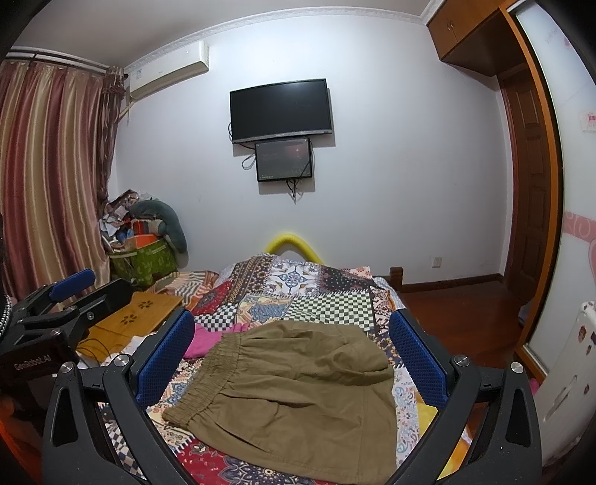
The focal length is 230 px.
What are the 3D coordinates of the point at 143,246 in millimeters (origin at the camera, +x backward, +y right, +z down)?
(-1479, -1114, -5)

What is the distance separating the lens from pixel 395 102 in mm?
1366

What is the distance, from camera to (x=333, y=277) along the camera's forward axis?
872 millimetres

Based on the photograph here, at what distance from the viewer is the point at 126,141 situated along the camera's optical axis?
5.502ft

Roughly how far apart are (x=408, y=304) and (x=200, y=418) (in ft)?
5.655

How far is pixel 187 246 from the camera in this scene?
1870 millimetres

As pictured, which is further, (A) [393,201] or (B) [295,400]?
(A) [393,201]

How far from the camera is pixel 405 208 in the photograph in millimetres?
1593

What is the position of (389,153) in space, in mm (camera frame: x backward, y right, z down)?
(-1493, 727, -689)

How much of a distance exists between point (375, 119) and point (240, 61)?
3.880ft

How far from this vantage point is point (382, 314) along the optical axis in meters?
0.622

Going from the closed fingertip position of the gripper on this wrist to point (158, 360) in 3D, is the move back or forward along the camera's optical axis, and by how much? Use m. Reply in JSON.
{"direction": "back", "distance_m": 0.058}

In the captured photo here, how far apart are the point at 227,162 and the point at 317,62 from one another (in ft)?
3.520

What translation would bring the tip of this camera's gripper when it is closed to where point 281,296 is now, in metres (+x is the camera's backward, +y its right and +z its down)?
(-0.689, -0.037, 0.140)

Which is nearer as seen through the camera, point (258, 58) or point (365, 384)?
point (365, 384)

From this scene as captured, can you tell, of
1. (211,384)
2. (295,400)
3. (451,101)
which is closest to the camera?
(295,400)

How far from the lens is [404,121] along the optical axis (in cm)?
140.0

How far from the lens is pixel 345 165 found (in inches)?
61.39

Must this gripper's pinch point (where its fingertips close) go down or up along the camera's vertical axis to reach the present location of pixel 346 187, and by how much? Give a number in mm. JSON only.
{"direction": "up", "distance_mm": 471}

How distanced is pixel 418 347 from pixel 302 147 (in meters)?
1.590

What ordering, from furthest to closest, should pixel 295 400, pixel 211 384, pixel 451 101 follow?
1. pixel 451 101
2. pixel 211 384
3. pixel 295 400

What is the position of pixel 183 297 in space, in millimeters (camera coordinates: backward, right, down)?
(-1057, -544, 253)

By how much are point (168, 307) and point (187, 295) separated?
0.190m

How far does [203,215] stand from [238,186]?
15.19 inches

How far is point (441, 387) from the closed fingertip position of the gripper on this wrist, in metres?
0.090

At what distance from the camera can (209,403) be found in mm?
310

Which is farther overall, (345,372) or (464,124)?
(464,124)
